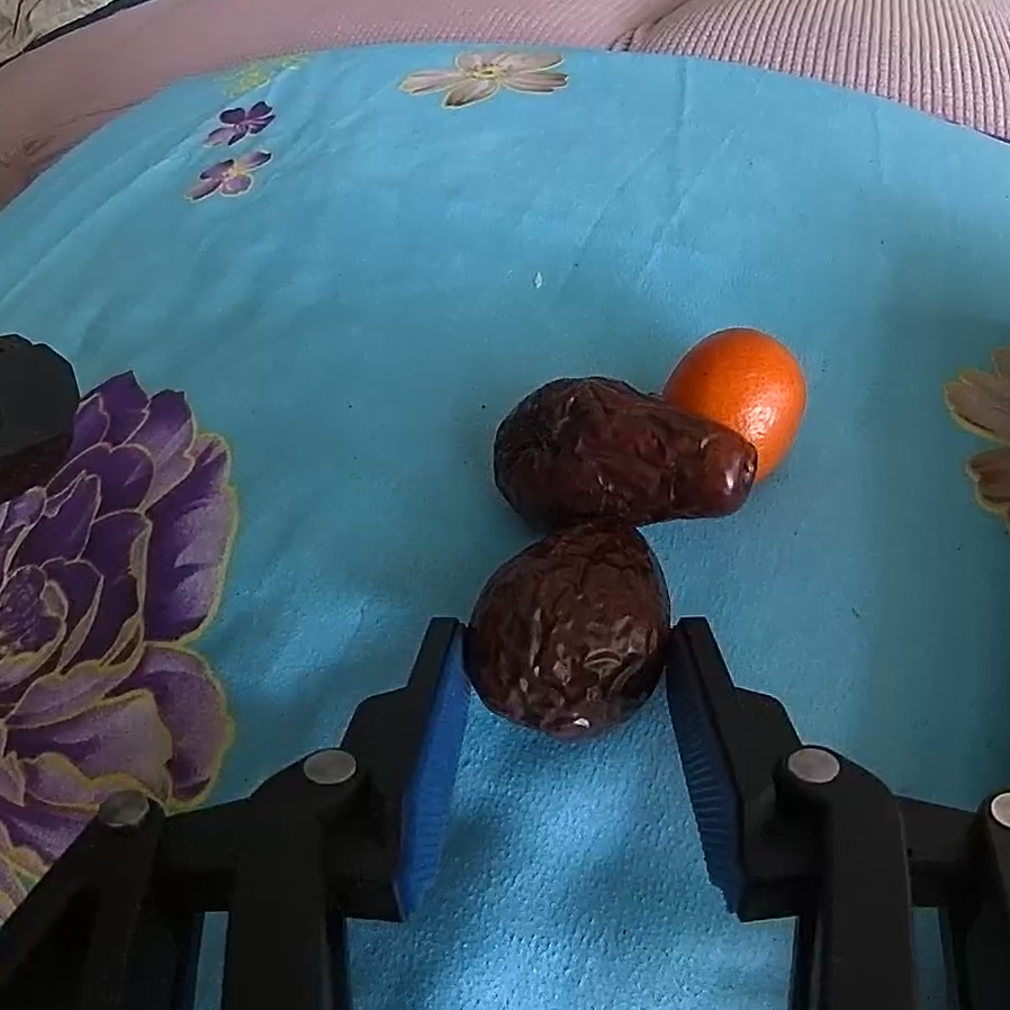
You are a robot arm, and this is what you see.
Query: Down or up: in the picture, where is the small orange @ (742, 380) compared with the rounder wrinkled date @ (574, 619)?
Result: Up
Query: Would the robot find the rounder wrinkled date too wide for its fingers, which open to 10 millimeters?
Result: Yes
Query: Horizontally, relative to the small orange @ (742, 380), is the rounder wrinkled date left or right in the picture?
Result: Left
